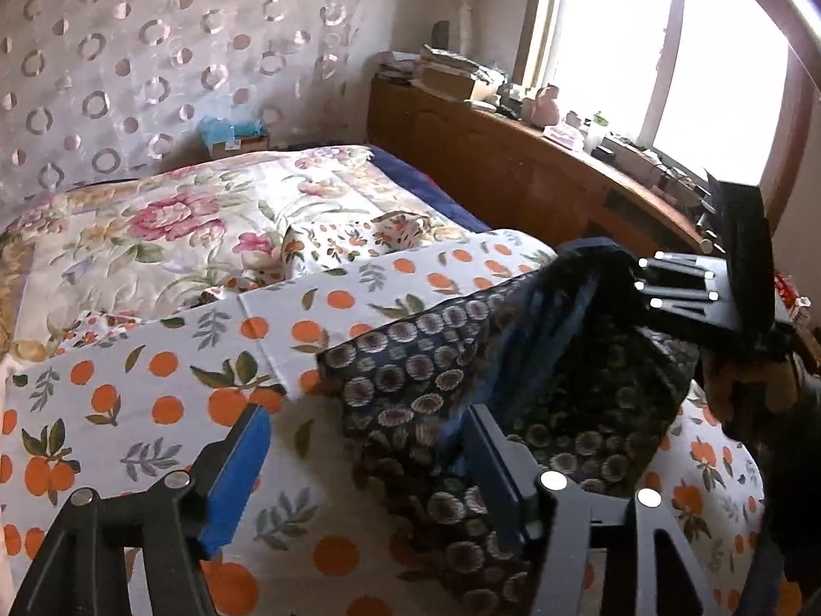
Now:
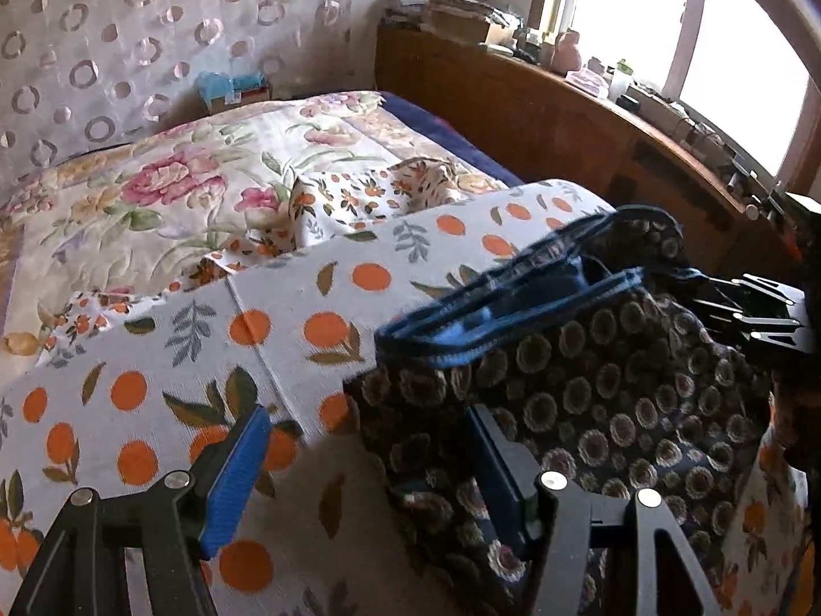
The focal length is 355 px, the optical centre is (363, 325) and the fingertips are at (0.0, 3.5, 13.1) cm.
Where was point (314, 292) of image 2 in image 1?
[299, 308]
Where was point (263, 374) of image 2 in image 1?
[262, 356]
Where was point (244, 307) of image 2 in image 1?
[250, 315]
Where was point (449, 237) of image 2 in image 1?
[402, 274]
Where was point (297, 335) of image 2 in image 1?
[287, 333]
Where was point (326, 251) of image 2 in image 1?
[309, 281]
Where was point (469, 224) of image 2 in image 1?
[418, 265]
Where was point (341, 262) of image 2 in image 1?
[320, 289]
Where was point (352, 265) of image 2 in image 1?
[327, 292]
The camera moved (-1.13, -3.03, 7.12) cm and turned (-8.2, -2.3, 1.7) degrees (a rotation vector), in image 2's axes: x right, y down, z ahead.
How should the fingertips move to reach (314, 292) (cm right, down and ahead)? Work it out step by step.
Match in image 1: (299, 308)
Lens distortion: small
Corrected for the turn = (299, 308) rotated by (8.2, 2.3, -1.7) degrees = (311, 258)
Disparity in y = 258 - 292 = -34 px
Pixels from centre = 258 - 325 = -67 px
Depth = (focal length × move down - pixels from centre × move ahead) / disparity = (355 × (-3.03) - (-67) × 7.12) / (-34) = (-1075.65 - (-477.04)) / (-34) = -598.61 / (-34) = 17.6 cm
Right of the camera = (x - centre x) × depth / focal length = (314 - 363) × 17.6 / 355 = -2.4 cm
Down from the camera = (y - centre y) × depth / focal length = (292 - 325) × 17.6 / 355 = -1.6 cm
Offset = (right, down, depth) - fingertips = (-2.4, -1.6, 17.6) - (0.0, 3.5, 13.1) = (-2.4, -5.1, 4.5) cm
Would closing now pinch that exact spot? no
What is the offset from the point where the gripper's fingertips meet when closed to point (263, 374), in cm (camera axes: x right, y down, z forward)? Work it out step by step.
Match in image 1: (262, 356)
Lens distortion: small
Corrected for the turn = (262, 356) rotated by (8.2, 2.3, -1.7) degrees = (278, 308)
Disparity in y = 308 - 374 = -66 px
Pixels from centre = 308 - 325 = -17 px
Depth = (focal length × move down - pixels from centre × move ahead) / disparity = (355 × (-3.03) - (-17) × 7.12) / (-66) = (-1075.65 - (-121.04)) / (-66) = -954.61 / (-66) = 14.5 cm
Right of the camera ≈ -4.2 cm
Down from the camera ≈ 2.1 cm
Offset = (right, down, depth) - fingertips = (-4.2, 2.1, 14.5) - (0.0, 3.5, 13.1) = (-4.2, -1.4, 1.4) cm
Would closing now pinch that exact spot? no
